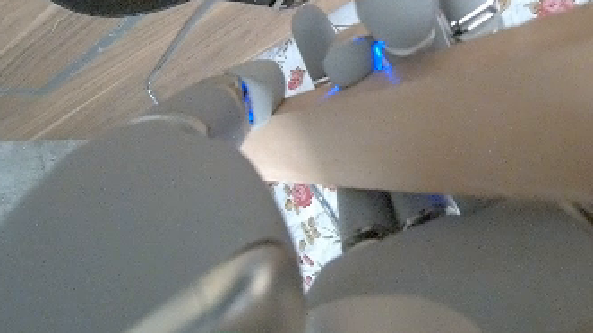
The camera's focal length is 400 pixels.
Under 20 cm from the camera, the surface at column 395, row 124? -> yes
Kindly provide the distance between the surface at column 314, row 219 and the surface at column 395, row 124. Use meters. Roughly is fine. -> 0.69
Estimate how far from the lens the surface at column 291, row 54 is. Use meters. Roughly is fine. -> 0.77
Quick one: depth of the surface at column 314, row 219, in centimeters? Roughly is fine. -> 77
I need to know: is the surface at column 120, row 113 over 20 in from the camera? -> yes
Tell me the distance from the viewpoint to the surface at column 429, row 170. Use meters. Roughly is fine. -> 0.09
